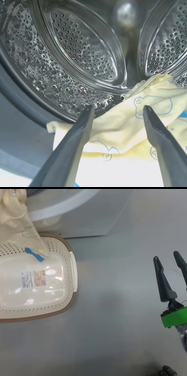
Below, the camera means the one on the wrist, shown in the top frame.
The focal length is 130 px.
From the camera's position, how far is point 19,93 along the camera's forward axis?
17.7cm

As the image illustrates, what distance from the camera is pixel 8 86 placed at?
16.3 centimetres

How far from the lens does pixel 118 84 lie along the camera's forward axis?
428mm

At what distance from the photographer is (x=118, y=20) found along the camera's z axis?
12.14 inches

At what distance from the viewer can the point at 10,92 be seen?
164 millimetres
